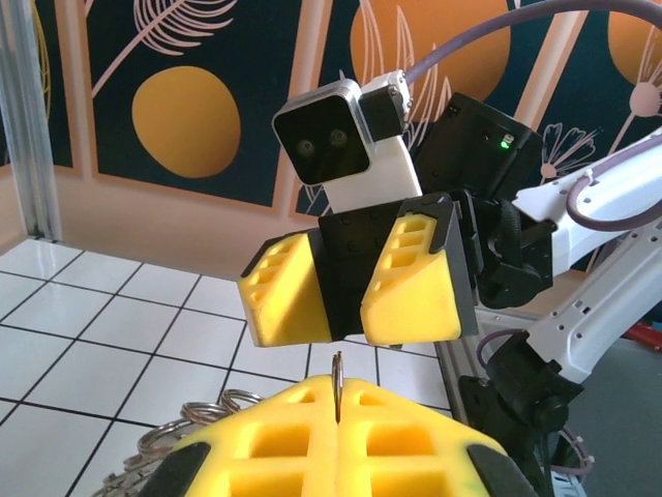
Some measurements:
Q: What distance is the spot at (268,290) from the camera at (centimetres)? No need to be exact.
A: Close to 17 centimetres.
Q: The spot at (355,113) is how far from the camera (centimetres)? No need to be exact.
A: Its depth is about 19 centimetres.
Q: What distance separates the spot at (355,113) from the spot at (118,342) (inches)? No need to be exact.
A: About 19 inches, straight-line.
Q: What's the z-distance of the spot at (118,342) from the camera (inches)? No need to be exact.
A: Roughly 21 inches from the viewpoint.
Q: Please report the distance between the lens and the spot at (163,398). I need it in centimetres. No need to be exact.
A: Somewhere near 47 centimetres.
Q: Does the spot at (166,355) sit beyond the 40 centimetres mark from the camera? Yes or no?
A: Yes.
